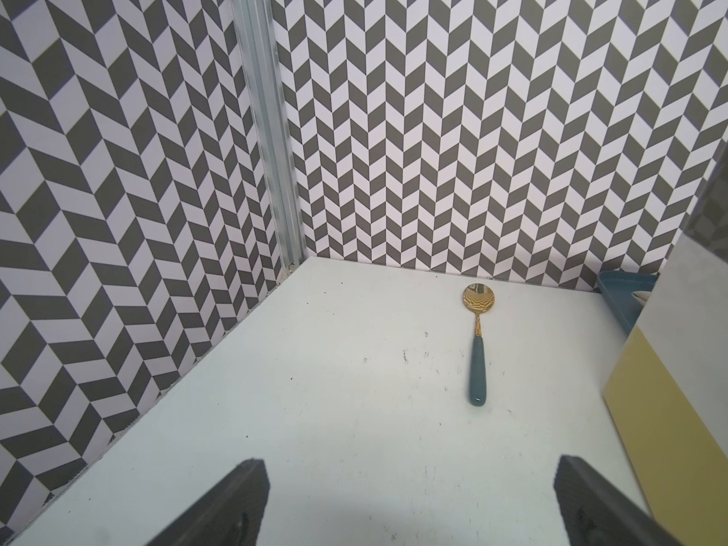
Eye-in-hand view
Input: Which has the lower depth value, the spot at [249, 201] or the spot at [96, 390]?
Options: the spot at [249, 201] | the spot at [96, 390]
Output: the spot at [96, 390]
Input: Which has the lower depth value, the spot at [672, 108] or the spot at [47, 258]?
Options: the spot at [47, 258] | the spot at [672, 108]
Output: the spot at [47, 258]
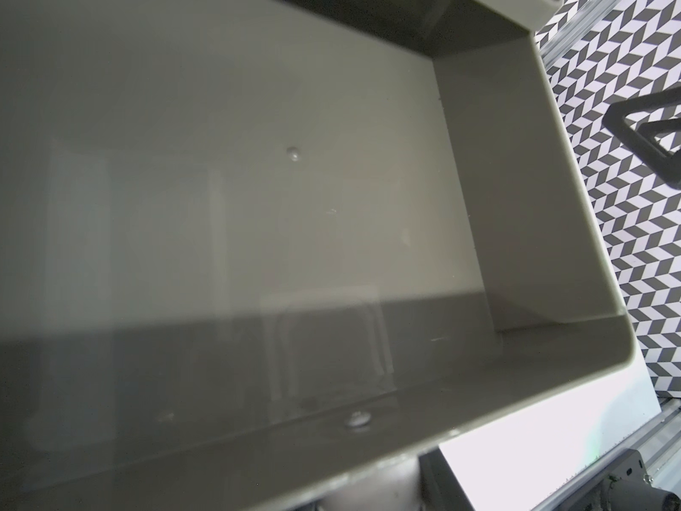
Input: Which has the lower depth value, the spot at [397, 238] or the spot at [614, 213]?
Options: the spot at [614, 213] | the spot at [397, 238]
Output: the spot at [397, 238]
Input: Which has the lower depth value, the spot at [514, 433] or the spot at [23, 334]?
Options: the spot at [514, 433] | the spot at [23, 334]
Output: the spot at [23, 334]
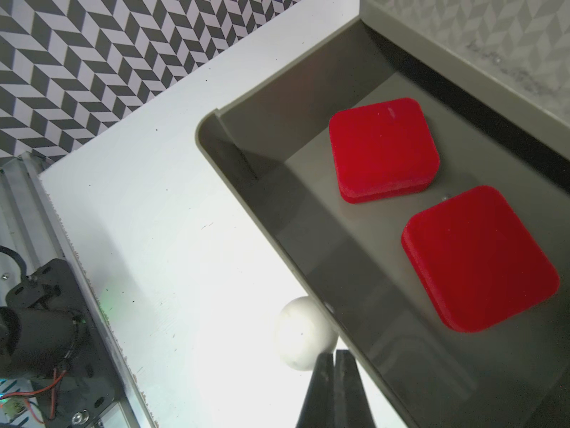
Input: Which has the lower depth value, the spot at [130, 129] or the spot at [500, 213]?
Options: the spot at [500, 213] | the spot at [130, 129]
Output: the spot at [500, 213]
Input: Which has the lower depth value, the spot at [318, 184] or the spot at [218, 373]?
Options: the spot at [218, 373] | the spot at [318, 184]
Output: the spot at [318, 184]
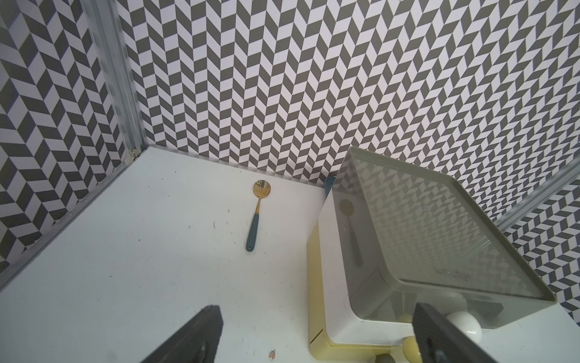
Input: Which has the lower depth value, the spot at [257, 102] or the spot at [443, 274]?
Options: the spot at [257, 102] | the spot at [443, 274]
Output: the spot at [443, 274]
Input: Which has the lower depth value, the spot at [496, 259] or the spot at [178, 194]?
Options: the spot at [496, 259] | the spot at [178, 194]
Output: the spot at [496, 259]
